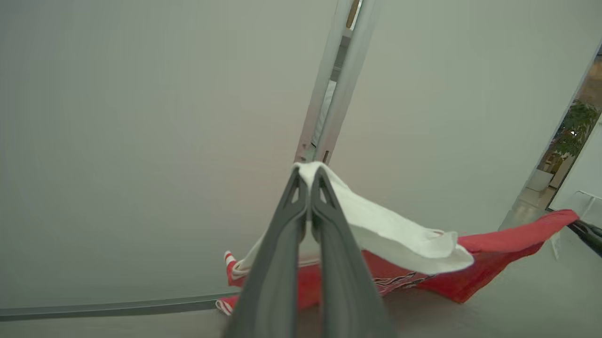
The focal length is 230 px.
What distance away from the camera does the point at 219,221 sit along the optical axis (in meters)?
0.490

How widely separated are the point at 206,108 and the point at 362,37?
33.3 centimetres

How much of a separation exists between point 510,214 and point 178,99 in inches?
47.73

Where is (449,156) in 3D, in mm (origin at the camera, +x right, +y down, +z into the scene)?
(426, -16, 652)

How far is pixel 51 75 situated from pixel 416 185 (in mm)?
791

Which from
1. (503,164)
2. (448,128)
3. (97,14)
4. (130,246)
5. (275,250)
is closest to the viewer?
(275,250)

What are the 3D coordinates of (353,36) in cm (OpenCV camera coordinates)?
(10.5, -25.2, 45.8)

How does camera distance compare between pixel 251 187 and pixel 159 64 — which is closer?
pixel 159 64

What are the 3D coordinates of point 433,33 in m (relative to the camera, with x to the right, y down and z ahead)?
(0.295, -0.288, 0.503)

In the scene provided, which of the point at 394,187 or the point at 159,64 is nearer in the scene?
the point at 159,64

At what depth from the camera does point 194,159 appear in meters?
0.429

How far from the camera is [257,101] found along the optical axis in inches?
17.09

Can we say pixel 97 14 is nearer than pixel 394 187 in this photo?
Yes

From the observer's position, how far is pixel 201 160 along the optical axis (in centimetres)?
43.5

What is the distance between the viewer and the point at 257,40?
399 millimetres

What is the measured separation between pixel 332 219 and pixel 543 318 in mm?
660

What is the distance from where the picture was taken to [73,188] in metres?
0.377

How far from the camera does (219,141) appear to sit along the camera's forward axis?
0.434 m

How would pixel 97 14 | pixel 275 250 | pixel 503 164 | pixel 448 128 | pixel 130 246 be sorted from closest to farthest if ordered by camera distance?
pixel 275 250 < pixel 97 14 < pixel 130 246 < pixel 448 128 < pixel 503 164

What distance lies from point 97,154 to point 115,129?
0.054 m

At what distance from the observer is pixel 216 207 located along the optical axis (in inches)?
18.76

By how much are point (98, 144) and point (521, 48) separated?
1032mm

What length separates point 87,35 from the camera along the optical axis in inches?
12.52
